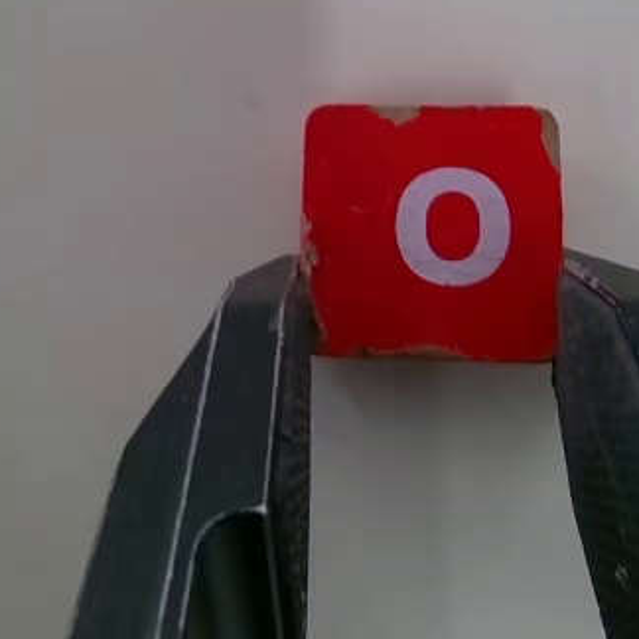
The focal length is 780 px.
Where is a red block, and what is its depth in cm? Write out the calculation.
Pixel: (432, 204)
Opposite edges: (304, 231), (560, 234)
Apparent size = √((560 − 304)² + (234 − 231)²) = 256 px
Actual size ≈ 3.2 cm
Depth = focal length × actual size / apparent size = 780 × 3.2 / 256 = 9.8 cm
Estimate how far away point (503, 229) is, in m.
0.10
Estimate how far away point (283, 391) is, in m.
0.07
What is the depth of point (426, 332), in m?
0.10
